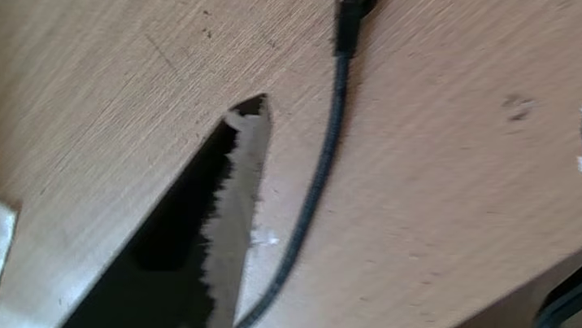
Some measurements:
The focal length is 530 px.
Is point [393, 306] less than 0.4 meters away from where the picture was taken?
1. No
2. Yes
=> 2
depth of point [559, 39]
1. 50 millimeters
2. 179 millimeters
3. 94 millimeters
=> 2
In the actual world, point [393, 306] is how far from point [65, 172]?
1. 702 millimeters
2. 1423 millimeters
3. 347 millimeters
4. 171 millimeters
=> 4
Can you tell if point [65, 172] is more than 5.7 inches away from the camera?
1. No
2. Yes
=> 2
